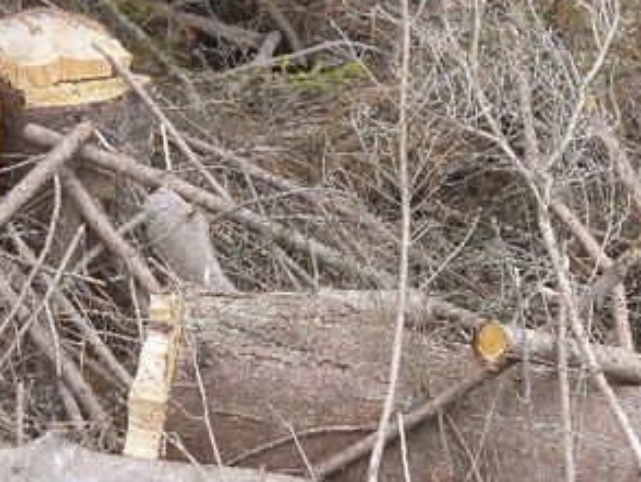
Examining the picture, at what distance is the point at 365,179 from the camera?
478cm

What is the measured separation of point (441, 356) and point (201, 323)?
67 cm

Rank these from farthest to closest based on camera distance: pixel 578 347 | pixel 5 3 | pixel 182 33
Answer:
pixel 182 33
pixel 5 3
pixel 578 347

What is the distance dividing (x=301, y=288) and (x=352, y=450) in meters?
0.90

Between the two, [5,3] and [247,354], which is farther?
[5,3]

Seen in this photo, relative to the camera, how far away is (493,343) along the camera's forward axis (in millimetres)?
3228

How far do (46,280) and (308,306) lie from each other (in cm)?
102

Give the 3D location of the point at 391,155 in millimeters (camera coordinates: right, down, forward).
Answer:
(254, -304, 4588)

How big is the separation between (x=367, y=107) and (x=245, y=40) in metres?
1.94

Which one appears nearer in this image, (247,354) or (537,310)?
(247,354)

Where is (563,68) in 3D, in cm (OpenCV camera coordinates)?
(78, -56, 411)

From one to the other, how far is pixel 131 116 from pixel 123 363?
93cm

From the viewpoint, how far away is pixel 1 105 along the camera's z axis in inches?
174

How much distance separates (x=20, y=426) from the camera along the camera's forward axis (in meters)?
3.70

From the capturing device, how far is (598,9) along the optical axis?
4523 mm

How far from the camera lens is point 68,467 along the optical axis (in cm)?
343

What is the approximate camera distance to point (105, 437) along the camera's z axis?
3780 millimetres

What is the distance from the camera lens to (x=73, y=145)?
4316mm

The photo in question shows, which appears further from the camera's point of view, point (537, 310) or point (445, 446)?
point (537, 310)

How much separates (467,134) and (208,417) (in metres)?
1.77

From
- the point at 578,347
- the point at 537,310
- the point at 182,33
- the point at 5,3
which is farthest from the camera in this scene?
the point at 182,33

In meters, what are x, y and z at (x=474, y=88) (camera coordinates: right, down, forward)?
(0.44, -0.43, 3.64)

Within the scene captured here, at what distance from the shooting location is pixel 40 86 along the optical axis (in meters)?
4.40
